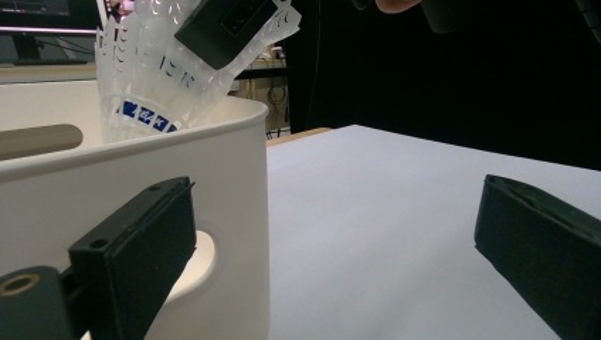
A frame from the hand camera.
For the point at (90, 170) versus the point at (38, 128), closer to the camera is the point at (90, 170).
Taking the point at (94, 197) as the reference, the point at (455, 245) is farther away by 0.202 metres.
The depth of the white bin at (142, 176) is 0.094 metres.
